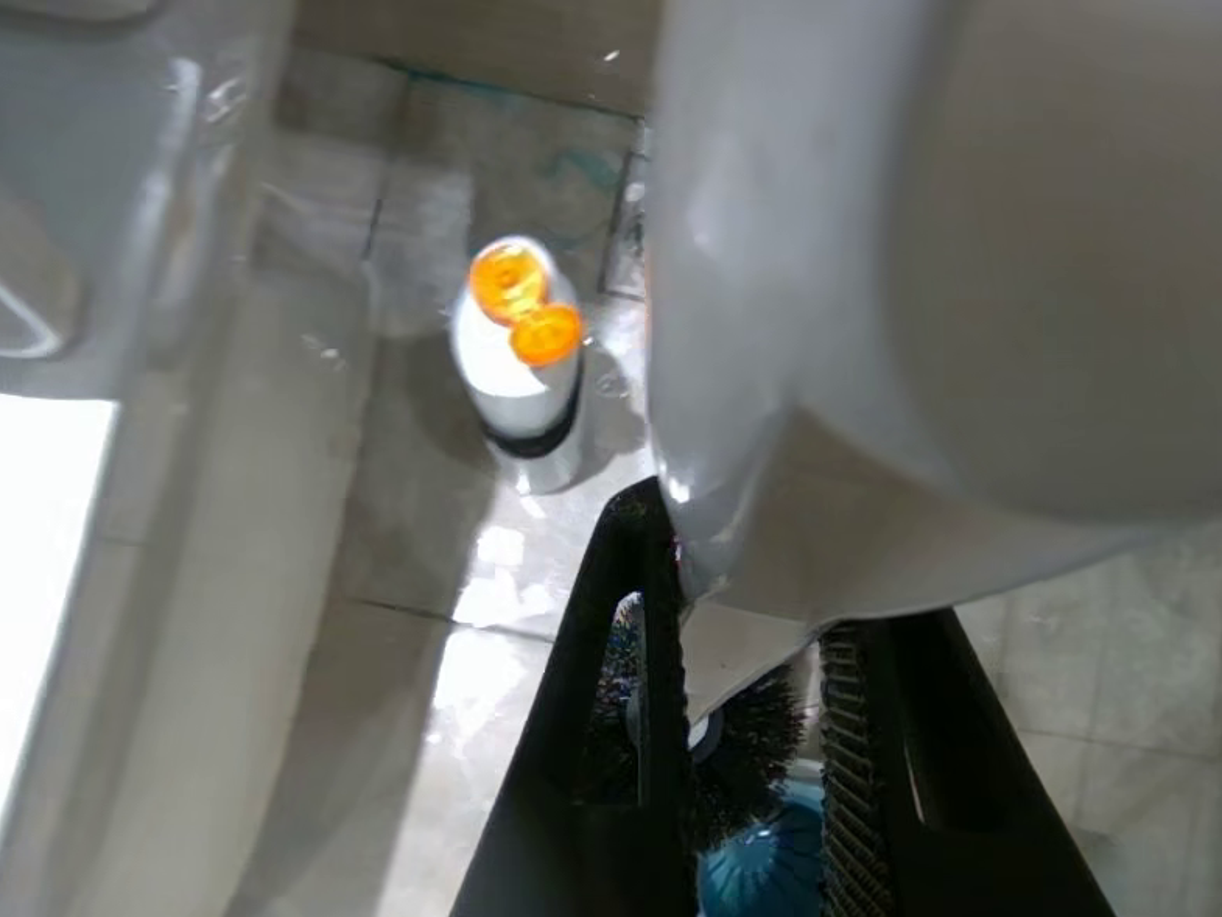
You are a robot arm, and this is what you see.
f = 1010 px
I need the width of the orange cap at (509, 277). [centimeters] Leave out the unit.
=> 3.1
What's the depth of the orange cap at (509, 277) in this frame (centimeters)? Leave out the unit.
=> 41.6
